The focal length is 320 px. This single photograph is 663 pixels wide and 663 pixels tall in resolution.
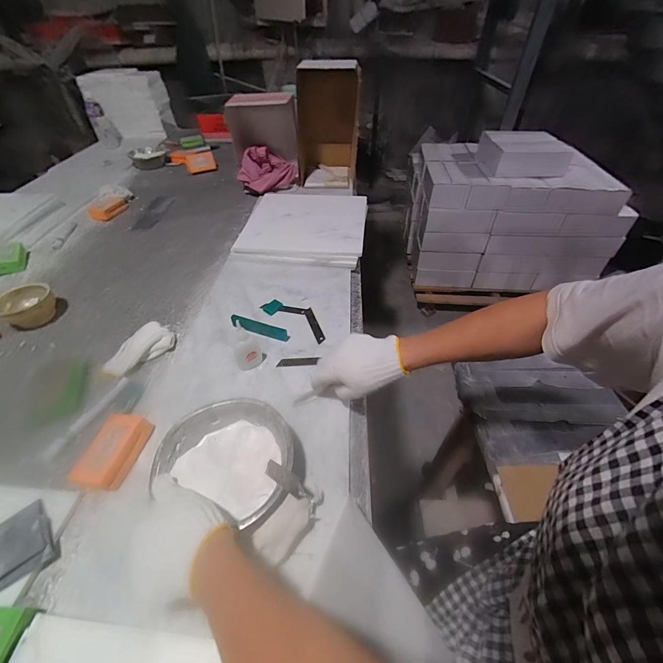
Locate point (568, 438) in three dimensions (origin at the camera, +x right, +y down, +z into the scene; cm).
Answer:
(43.6, 19.7, 58.8)

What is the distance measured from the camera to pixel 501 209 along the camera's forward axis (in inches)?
57.90

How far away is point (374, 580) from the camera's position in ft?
1.132

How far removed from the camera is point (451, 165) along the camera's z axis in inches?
63.45

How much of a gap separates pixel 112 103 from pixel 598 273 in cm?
243.1

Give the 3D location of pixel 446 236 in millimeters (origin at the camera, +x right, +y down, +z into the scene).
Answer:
(572, -472, 1585)

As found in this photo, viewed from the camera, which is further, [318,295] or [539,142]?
[539,142]

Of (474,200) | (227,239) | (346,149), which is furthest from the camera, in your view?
(474,200)

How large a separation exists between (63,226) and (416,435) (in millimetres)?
1356

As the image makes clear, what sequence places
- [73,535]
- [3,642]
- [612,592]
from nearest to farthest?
1. [612,592]
2. [3,642]
3. [73,535]

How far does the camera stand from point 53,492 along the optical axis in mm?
412

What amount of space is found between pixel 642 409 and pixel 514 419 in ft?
1.421

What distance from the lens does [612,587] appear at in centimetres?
16.5

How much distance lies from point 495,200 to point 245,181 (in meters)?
1.113

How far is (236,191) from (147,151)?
0.517 metres

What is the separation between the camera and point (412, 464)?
1213 mm

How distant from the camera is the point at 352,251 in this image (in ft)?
2.393

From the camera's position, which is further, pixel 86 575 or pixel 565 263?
pixel 565 263

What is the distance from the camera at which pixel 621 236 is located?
1.489 m

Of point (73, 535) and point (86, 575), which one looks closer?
point (86, 575)

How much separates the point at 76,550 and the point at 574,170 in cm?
203.1

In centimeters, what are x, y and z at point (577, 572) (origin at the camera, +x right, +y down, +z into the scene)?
(15.9, 15.5, 20.7)

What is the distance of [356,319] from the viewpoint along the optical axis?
640mm
